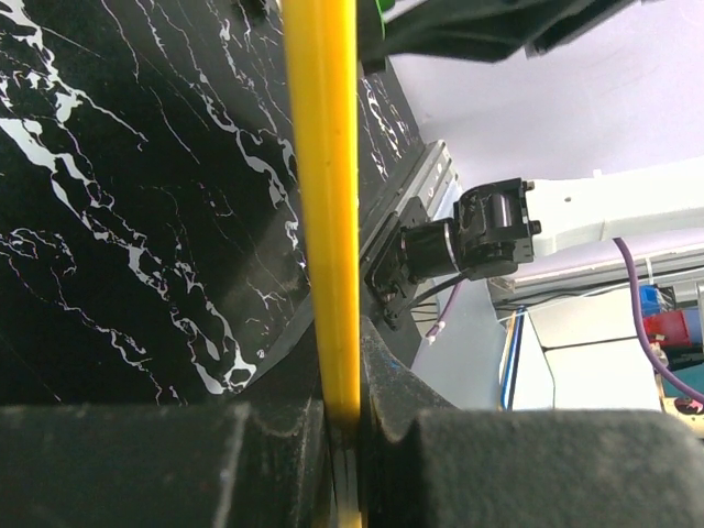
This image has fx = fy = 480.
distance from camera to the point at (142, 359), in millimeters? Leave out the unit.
249

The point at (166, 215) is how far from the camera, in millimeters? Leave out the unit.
283

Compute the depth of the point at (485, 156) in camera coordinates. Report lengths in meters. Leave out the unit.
0.755

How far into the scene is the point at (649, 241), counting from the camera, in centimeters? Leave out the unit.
73.0

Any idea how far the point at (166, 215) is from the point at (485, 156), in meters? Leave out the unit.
0.589

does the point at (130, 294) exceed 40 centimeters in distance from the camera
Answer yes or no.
No.

